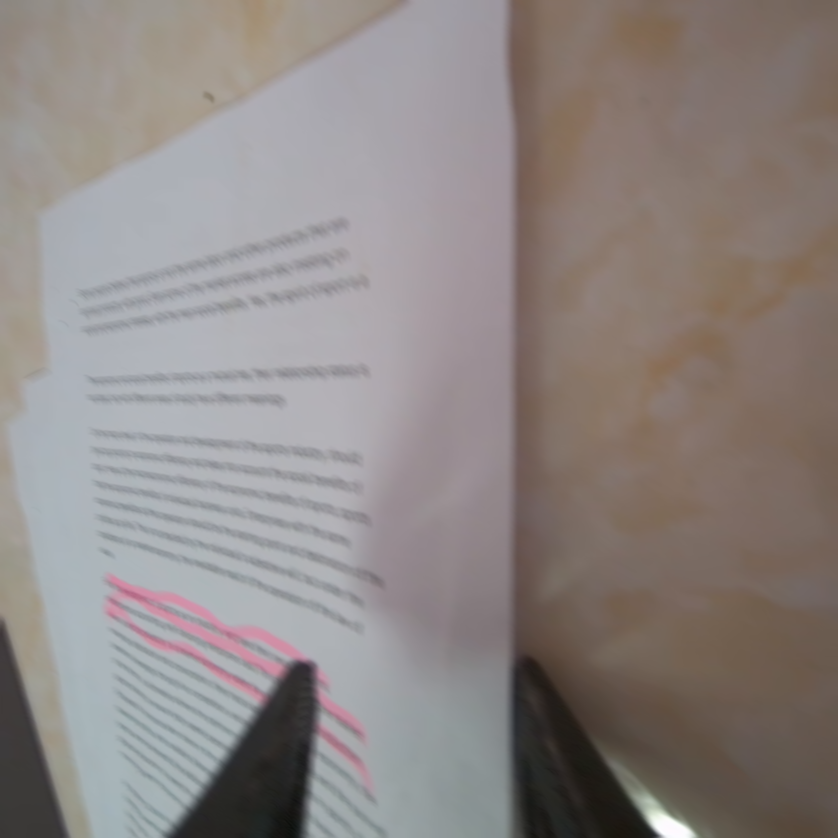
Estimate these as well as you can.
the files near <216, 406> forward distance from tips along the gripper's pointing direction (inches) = 2.7
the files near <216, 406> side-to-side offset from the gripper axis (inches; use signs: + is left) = 2.2
